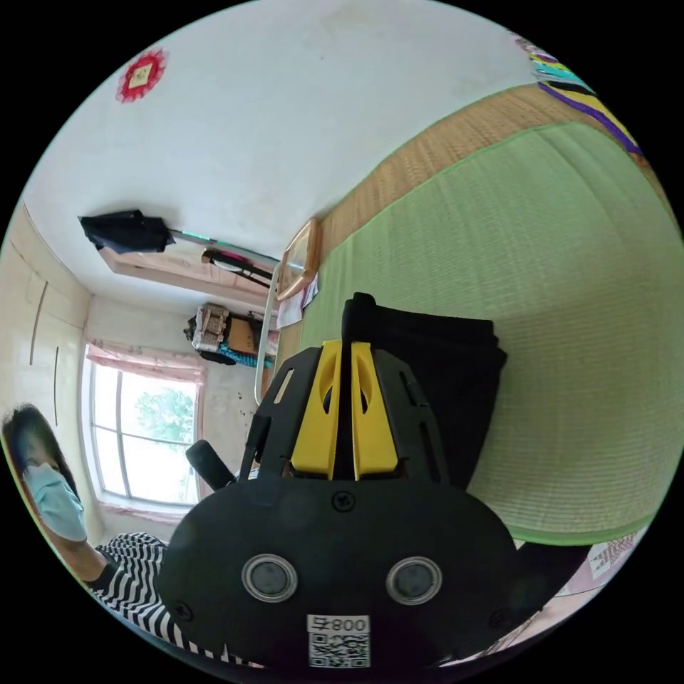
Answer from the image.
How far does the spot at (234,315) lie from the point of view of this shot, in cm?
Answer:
About 252.5cm.
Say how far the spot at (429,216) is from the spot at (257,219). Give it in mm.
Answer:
About 971mm.
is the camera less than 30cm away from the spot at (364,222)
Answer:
Nope.
